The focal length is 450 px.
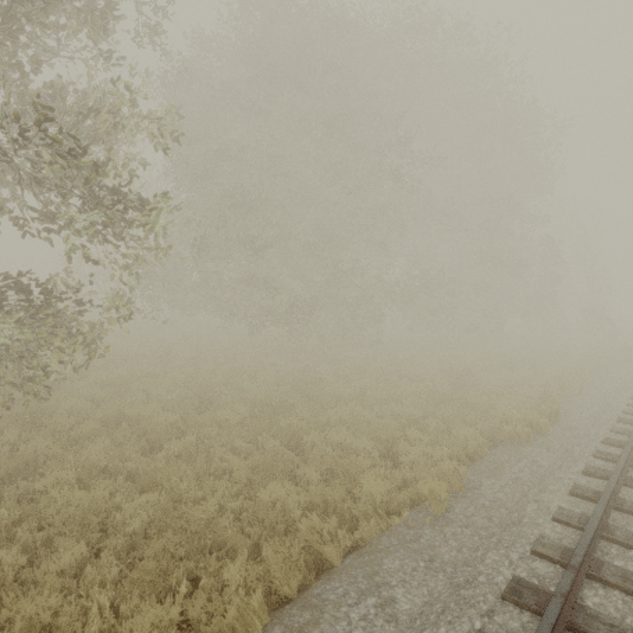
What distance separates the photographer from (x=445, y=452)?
8.87 meters

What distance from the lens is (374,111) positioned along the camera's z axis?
59.9 ft

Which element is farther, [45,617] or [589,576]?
[589,576]

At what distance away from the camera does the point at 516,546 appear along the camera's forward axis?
5.41m

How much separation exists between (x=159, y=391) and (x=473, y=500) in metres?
8.05

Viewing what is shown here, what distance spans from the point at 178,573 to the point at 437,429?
6.86m

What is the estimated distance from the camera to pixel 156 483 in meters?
7.23

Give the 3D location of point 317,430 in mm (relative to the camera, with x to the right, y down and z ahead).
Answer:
(23, 2308, 9239)

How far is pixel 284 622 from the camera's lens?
4.32m

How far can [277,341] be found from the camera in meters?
20.0

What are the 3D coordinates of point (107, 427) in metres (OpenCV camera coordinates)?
(-4.60, 2.42, 9.89)

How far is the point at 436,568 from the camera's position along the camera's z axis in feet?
16.9

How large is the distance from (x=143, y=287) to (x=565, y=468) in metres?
16.1

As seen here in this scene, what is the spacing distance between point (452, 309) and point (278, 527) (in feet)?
61.9

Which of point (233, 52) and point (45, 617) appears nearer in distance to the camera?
point (45, 617)

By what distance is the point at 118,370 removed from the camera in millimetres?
14029

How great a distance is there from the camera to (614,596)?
4638mm

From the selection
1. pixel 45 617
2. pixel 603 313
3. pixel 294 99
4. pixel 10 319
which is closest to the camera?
pixel 45 617

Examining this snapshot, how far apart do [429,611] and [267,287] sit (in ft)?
49.2

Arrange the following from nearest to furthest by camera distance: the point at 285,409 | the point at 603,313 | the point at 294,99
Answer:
the point at 285,409
the point at 294,99
the point at 603,313

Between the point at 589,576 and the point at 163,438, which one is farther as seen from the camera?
the point at 163,438

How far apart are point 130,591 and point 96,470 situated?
10.4ft
